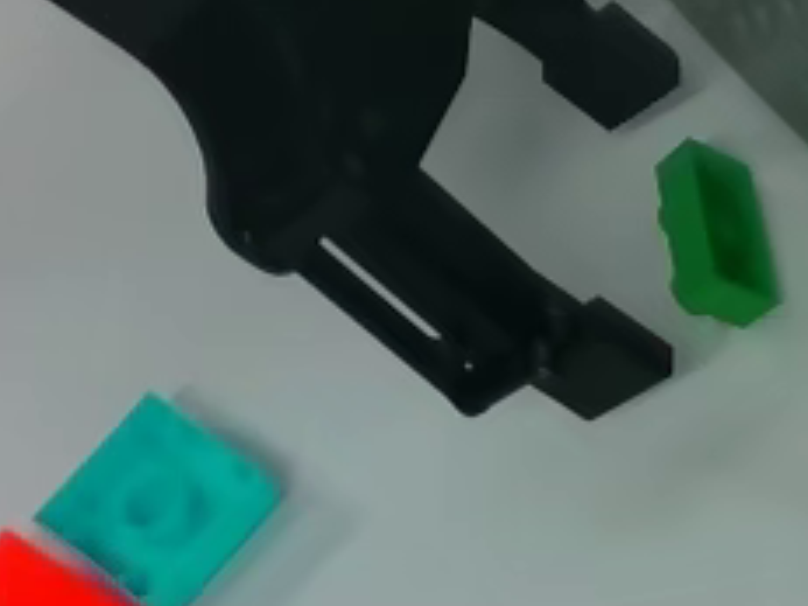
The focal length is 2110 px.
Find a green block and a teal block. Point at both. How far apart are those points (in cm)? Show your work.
Green block: at (708, 197), depth: about 37.1 cm
Teal block: at (162, 499), depth: about 38.0 cm
Offset in the image plane: about 11.1 cm
Depth offset = 38.0 - 37.1 = 0.9 cm
Distance = sqrt(offset in the image plane^2 + depth offset^2) = sqrt(11.1^2 + 0.9^2) = 11.1 cm
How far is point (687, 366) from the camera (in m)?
0.376
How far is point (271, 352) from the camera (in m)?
0.402
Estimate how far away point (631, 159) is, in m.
0.402
